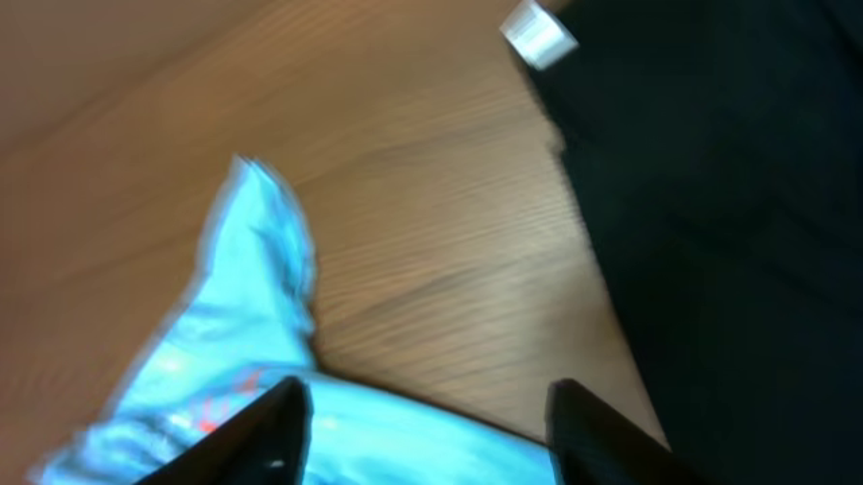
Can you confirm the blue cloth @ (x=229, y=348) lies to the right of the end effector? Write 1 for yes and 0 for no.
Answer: 0
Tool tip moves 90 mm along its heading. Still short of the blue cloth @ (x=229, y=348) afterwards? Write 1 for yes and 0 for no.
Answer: 1
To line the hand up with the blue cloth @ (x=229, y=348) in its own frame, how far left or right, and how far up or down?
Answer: left by 157 mm and down by 149 mm
